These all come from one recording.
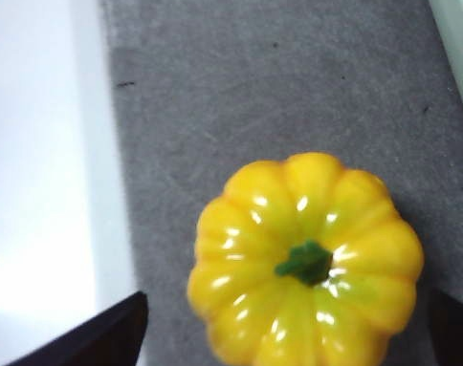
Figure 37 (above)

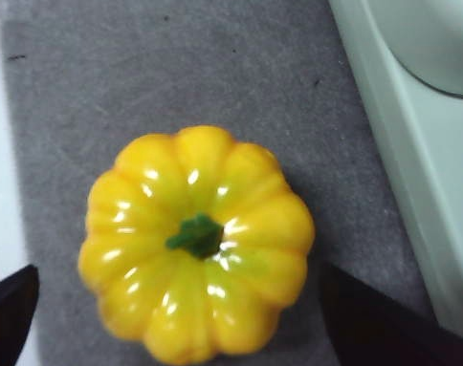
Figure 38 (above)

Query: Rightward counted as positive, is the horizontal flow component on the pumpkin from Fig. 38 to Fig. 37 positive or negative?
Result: positive
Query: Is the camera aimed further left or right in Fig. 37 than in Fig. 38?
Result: left
